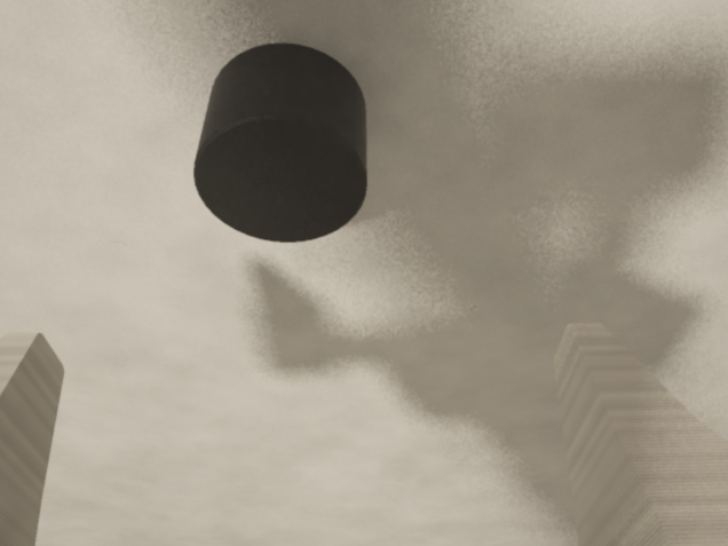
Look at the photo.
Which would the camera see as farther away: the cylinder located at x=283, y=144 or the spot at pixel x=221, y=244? Looks like the spot at pixel x=221, y=244.
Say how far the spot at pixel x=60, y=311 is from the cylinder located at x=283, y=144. About 5.5 inches apart.
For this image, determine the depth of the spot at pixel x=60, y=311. Maybe 9.5 inches.
